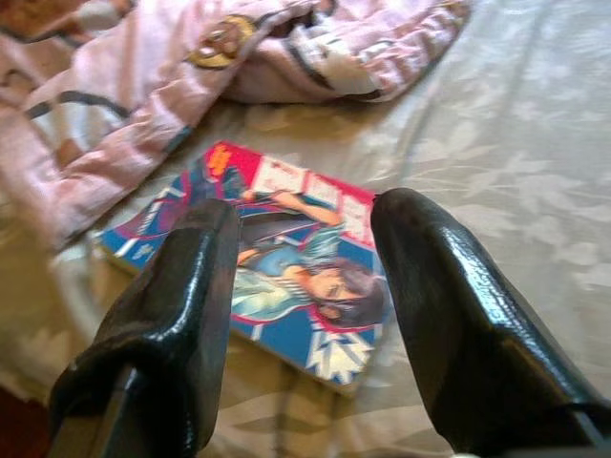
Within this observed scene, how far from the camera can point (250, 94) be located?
397 millimetres

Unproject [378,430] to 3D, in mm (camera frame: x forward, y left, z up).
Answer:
(214, -44, -115)

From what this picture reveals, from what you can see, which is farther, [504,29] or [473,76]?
[504,29]

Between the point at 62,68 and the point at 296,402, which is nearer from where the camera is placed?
the point at 296,402

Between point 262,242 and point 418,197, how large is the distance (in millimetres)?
206

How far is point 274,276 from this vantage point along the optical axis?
10.45 inches

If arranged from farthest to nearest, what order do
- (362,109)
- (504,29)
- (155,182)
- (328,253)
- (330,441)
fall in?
1. (504,29)
2. (362,109)
3. (155,182)
4. (328,253)
5. (330,441)

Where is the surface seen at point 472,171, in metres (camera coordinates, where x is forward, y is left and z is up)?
(0.328, -0.148, 0.047)

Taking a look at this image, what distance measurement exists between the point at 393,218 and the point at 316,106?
1.099 ft

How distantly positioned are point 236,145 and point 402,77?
187 millimetres

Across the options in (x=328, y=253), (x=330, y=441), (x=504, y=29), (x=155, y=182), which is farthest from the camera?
(x=504, y=29)

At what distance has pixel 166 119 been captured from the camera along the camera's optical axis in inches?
13.34

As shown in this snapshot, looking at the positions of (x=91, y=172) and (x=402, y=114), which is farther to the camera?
(x=402, y=114)

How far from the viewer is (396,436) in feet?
0.69

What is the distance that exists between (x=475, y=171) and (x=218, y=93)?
0.24 metres

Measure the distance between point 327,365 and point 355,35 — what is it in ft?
1.23

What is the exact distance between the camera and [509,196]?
307mm

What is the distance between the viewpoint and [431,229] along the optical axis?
72 millimetres

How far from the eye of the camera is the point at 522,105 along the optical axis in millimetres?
382

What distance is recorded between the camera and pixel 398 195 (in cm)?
9.4

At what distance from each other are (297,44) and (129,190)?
0.21 meters

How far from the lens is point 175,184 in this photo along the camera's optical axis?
33.0 cm

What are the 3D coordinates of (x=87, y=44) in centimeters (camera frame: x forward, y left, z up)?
(34.9, 19.5, 16.6)
